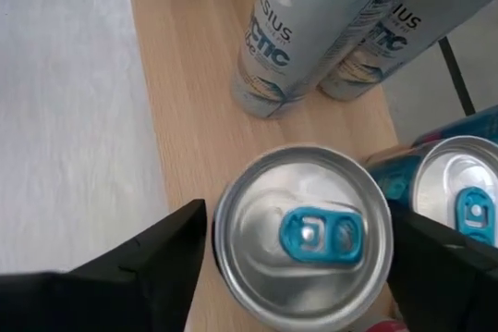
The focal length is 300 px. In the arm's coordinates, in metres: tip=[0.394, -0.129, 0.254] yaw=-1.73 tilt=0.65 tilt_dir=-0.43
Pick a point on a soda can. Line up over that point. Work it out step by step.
Soda can: pixel (304, 235)
Going straight down, the gripper lands at: (286, 216)
Error right in the picture ≈ -0.002 m
Error up in the picture ≈ -0.007 m
Picture right, in the arm's axes = (cos(yaw), sin(yaw)) = (cos(-1.73), sin(-1.73)) = (-0.159, -0.987)
Picture up, in the arm's axes = (-sin(yaw), cos(yaw)) = (0.987, -0.159)
Move = error right * picture right + error up * picture up = -0.002 * (-0.159, -0.987) + (-0.007) * (0.987, -0.159) = (-0.007, 0.003) m
Goal = tip + move = (0.394, -0.129) + (-0.007, 0.003) = (0.387, -0.126) m
Distance to move = sqrt((-0.007)^2 + 0.003^2) = 0.008 m
Already lined up (within 0.02 m)? 0.008 < 0.02, so yes
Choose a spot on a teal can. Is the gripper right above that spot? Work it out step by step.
Teal can: pixel (467, 200)
Going straight down, the gripper lands at: (286, 216)
Error right in the picture ≈ 0.060 m
Error up in the picture ≈ 0.005 m
Picture right, in the arm's axes = (cos(yaw), sin(yaw)) = (cos(-1.73), sin(-1.73)) = (-0.159, -0.987)
Picture up, in the arm's axes = (-sin(yaw), cos(yaw)) = (0.987, -0.159)
Move = error right * picture right + error up * picture up = 0.060 * (-0.159, -0.987) + 0.005 * (0.987, -0.159) = (-0.005, -0.060) m
Goal = tip + move = (0.394, -0.129) + (-0.005, -0.060) = (0.389, -0.189) m
Distance to move = sqrt((-0.005)^2 + (-0.060)^2) = 0.060 m
Lined up (within 0.02 m)? 0.060 >= 0.02, so no
